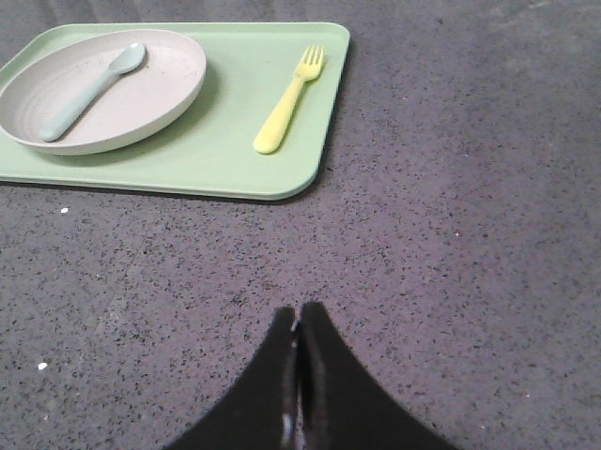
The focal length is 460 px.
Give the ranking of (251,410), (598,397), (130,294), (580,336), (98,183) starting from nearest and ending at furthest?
(251,410)
(598,397)
(580,336)
(130,294)
(98,183)

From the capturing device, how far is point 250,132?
41.0 centimetres

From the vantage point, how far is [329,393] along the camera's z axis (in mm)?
75

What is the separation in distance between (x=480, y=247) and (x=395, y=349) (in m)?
0.093

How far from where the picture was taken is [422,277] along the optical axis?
0.961 ft

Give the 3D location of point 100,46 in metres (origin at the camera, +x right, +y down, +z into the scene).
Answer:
(-0.217, -0.185, 0.513)

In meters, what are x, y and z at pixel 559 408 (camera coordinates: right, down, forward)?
(0.131, 0.098, 0.234)

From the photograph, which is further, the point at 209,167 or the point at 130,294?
the point at 209,167

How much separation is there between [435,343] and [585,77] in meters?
0.308

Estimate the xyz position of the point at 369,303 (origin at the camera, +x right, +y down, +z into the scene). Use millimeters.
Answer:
(44, 55, 284)

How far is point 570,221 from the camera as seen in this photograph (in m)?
0.311

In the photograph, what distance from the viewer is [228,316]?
0.944 ft

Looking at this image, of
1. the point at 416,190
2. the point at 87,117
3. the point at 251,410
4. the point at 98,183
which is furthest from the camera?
the point at 87,117

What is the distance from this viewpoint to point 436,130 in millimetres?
388

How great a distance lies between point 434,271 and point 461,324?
1.52 inches

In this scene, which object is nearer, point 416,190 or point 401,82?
point 416,190

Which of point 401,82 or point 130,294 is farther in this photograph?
point 401,82

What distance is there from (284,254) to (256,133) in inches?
5.40

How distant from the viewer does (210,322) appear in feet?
0.940

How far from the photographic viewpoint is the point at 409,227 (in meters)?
0.321

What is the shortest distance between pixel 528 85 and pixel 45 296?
0.425 m

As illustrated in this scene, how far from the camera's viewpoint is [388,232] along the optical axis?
1.049 feet
